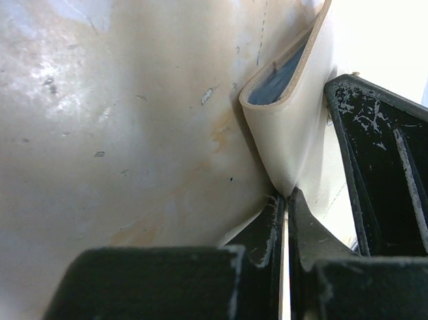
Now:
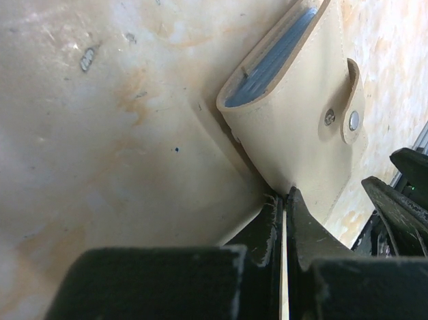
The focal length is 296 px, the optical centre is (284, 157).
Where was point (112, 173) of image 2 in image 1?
[188, 188]
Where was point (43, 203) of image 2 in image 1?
[141, 203]
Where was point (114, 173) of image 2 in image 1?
[189, 189]
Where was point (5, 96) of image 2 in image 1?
[155, 112]
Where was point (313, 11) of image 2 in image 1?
hidden
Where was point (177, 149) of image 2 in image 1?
[232, 178]
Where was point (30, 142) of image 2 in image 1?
[153, 151]
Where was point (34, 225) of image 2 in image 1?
[129, 219]
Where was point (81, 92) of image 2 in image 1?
[194, 119]
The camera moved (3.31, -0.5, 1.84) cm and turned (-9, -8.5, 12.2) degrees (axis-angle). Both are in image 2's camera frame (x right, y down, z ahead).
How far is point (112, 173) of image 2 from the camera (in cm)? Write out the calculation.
In image 1: (188, 188)
Lens distortion: small
Without the rotation = (188, 188) rotated by (9, 8.5, -12.2) degrees = (238, 156)
Disparity in x = 238 - 112 = 126 px
Pixels from centre = 238 - 284 = -46 px
Depth = (focal length * move right - pixels from centre * move ahead) / disparity = (296 * 3.31 - (-46) * 1.84) / 126 = (979.76 - (-84.64)) / 126 = 1064.4 / 126 = 8.4 cm
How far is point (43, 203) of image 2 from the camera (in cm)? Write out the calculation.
In image 1: (141, 203)
Lens distortion: small
Without the rotation = (141, 203) rotated by (9, 8.5, -12.2) degrees = (201, 178)
Disparity in x = 201 - 43 = 158 px
Pixels from centre = 201 - 284 = -83 px
Depth = (focal length * move right - pixels from centre * move ahead) / disparity = (296 * 3.31 - (-83) * 1.84) / 158 = (979.76 - (-152.72)) / 158 = 1132.48 / 158 = 7.2 cm
